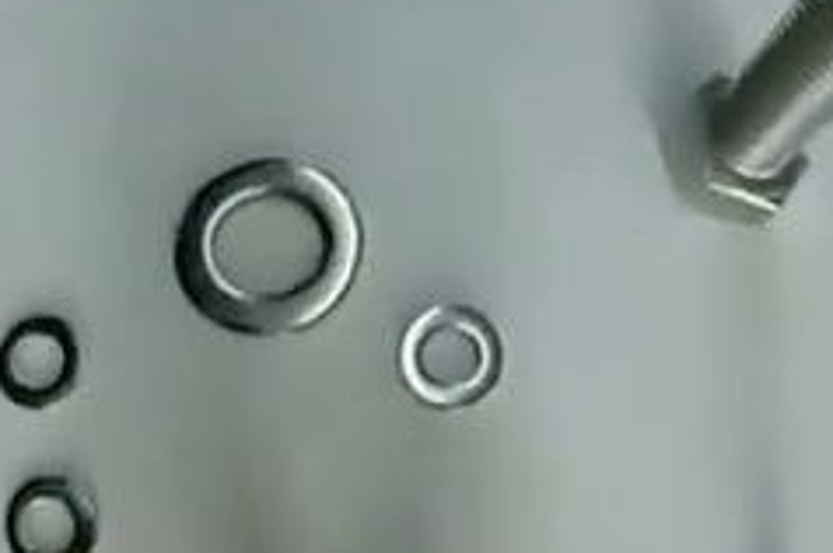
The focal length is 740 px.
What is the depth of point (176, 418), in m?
0.139
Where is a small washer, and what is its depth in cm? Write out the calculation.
Position in the image: (446, 320)
Edge pixels: (400, 357), (502, 357)
Size in the image = 502 - 400 = 102 px
Actual size ~ 2.0 cm
Distance = focal length * actual size / size in the image = 740 * 2.0 / 102 = 14.5 cm
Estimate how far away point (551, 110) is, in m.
0.150
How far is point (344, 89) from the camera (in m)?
0.153
